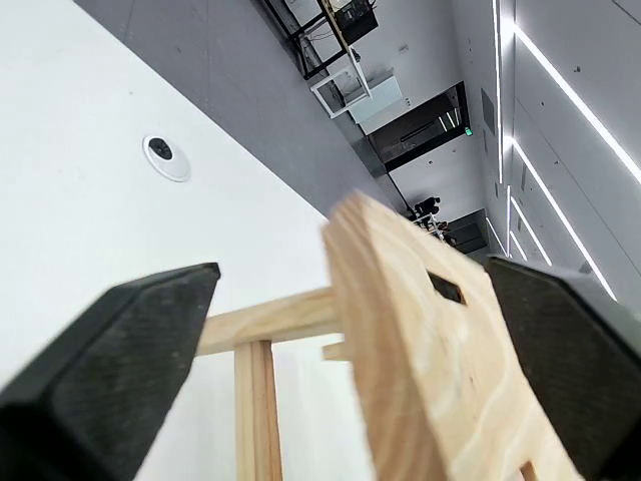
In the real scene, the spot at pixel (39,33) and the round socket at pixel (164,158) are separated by 150 millimeters, point to point.
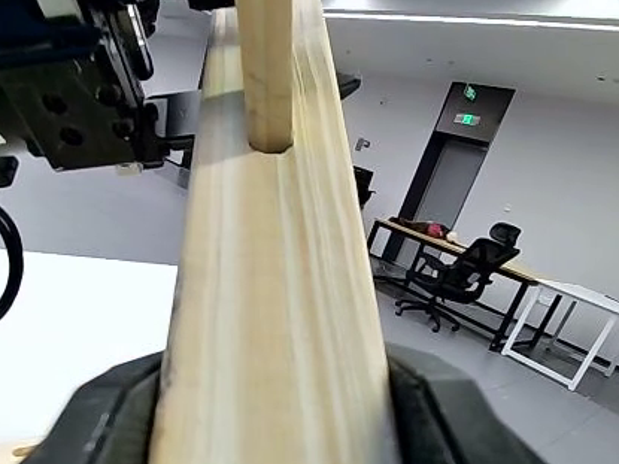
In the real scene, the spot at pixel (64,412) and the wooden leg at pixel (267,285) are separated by 42 millimeters, point to point.
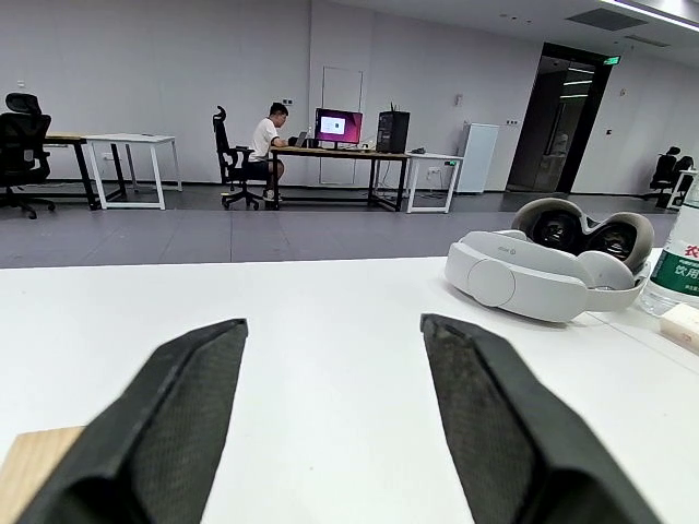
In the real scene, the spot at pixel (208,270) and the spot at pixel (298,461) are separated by 268 millimeters, point to point.
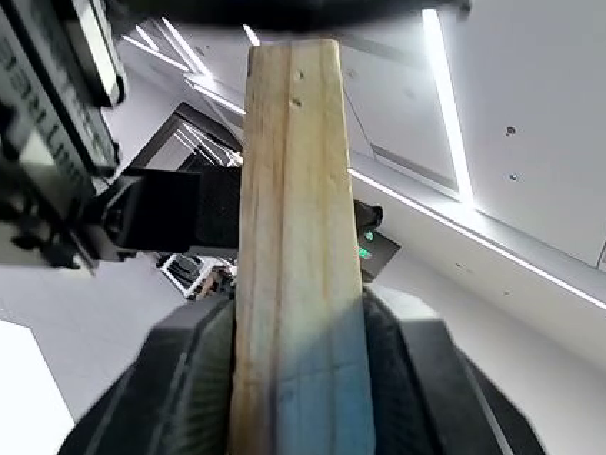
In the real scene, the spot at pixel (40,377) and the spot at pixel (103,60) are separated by 710 millimeters, point to point.
